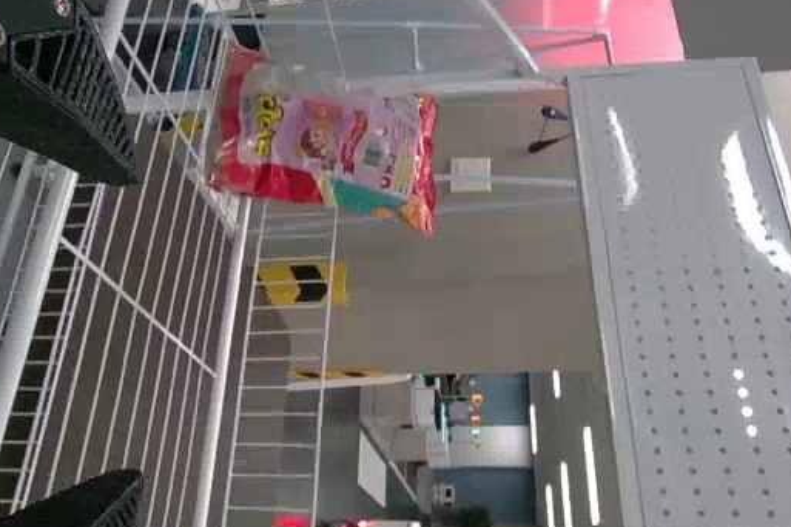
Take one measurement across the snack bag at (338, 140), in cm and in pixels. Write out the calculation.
Real size ≈ 20.6 cm
Edges: (220, 116), (433, 160)
Size in pixels = √((433 − 220)² + (160 − 116)²) = 217 px
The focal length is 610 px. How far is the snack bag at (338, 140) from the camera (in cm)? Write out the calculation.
Depth = focal length × real size / size in pixels = 610 × 20.6 / 217 = 57.9 cm
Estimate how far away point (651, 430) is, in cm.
49.0
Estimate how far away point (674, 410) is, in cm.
49.2
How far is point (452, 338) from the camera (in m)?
2.08
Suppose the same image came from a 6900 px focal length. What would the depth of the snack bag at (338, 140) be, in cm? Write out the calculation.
Depth = focal length × real size / size in pixels = 6900 × 20.6 / 217 = 655.0 cm
